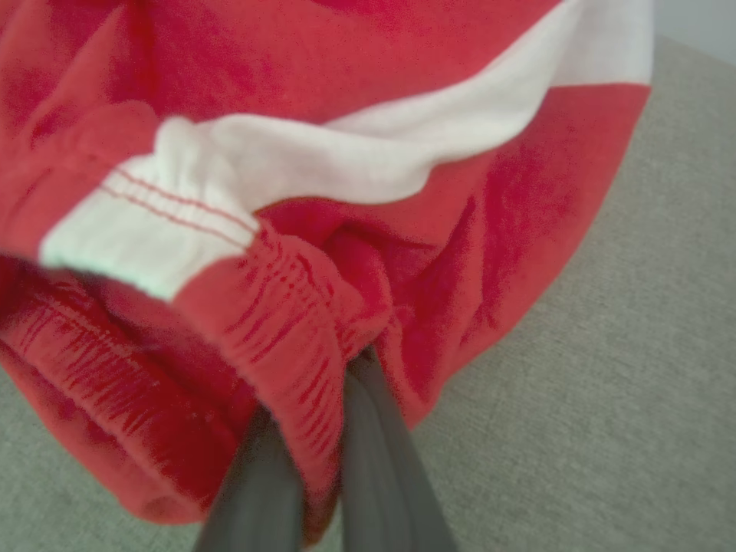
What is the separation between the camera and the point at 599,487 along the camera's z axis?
0.11 metres

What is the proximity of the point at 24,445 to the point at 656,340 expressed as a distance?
0.21m

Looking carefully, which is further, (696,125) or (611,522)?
(696,125)

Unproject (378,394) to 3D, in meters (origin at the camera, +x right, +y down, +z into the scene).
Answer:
(0.002, 0.023, 0.074)

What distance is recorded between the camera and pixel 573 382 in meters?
0.12

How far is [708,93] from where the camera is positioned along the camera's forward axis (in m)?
0.20

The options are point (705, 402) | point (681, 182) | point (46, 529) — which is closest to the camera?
point (46, 529)

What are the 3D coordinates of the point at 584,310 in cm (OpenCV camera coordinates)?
(7.3, 1.2, 13.5)

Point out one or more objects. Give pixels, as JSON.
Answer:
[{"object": "garment", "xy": [288, 154]}]

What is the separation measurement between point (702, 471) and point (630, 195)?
101mm

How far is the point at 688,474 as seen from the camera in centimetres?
11.6

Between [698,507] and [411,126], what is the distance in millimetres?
138

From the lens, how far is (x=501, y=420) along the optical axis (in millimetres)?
117

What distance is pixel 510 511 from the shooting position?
0.352ft

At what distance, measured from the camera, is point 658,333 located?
0.13 m

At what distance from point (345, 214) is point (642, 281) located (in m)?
0.11

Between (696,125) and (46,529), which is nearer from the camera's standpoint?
(46,529)

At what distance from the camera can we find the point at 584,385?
12.4 cm
